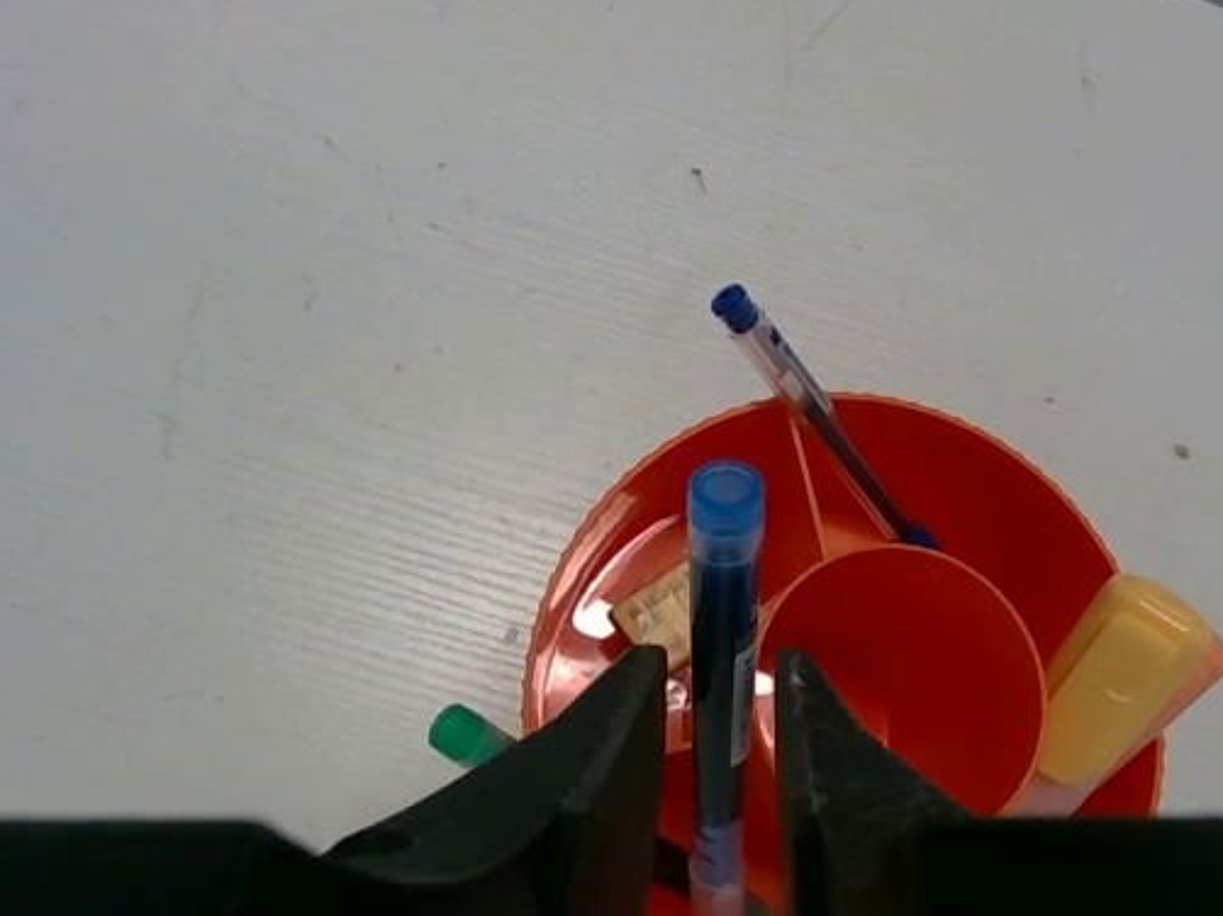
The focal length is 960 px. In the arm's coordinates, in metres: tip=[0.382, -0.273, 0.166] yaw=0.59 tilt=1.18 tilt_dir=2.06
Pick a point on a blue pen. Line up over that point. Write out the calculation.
Blue pen: pixel (766, 347)
Going straight down, the gripper lands at: (717, 669)
Offset right in the image ~ 0.017 m
Offset up in the image ~ 0.077 m
Image right, in the arm's axes = (cos(yaw), sin(yaw)) = (cos(0.59), sin(0.59)) = (0.831, 0.556)
Image up, in the arm's axes = (-sin(yaw), cos(yaw)) = (-0.556, 0.831)
Move = offset right * image right + offset up * image up = 0.017 * (0.831, 0.556) + 0.077 * (-0.556, 0.831) = (-0.029, 0.073) m
New position = tip + move = (0.382, -0.273) + (-0.029, 0.073) = (0.353, -0.200) m
Length of the move = sqrt((-0.029)**2 + 0.073**2) = 0.079 m
Already lined up (within 0.02 m)? 0.079 >= 0.02, so no
